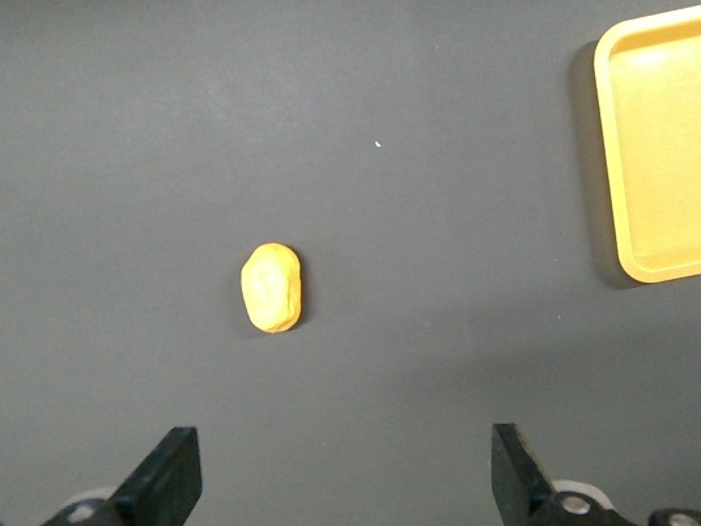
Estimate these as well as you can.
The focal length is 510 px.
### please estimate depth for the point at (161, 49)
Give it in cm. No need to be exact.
53 centimeters

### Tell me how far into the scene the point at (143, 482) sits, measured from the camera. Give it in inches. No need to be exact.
5 inches

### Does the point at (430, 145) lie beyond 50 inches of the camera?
no

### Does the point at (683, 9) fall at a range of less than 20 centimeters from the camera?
no

